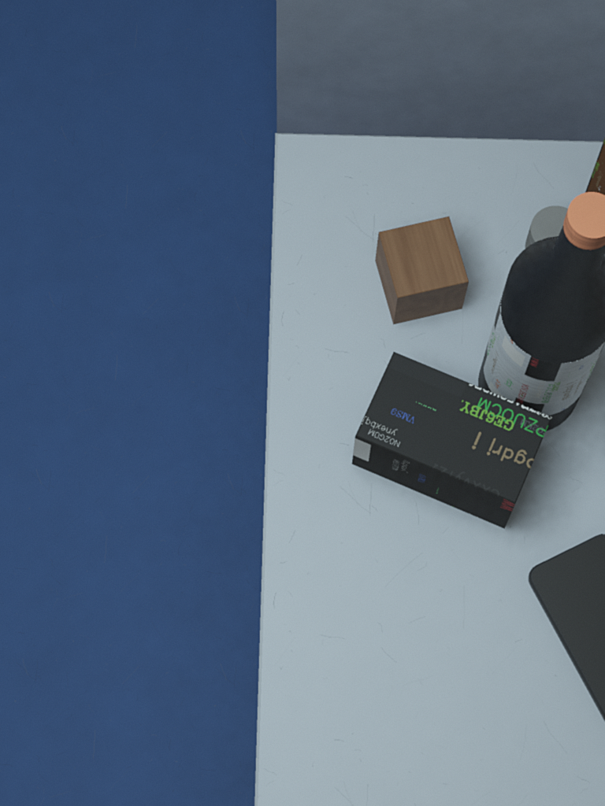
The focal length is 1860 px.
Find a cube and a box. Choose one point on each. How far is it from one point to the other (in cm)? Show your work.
Cube: pixel (421, 270), depth ~ 135.8 cm
Box: pixel (449, 439), depth ~ 130.1 cm
Difference across the image ~ 12.3 cm
Depth difference = 135.8 - 130.1 = 5.7 cm
Straight-line distance = sqrt(difference across the image**2 + depth difference**2) = sqrt(12.3**2 + 5.7**2) = 13.6 cm
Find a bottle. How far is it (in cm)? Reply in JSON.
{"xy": [551, 316], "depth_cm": 118.4}
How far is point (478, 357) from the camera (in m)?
1.394
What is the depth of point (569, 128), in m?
2.193
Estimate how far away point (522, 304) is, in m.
1.196
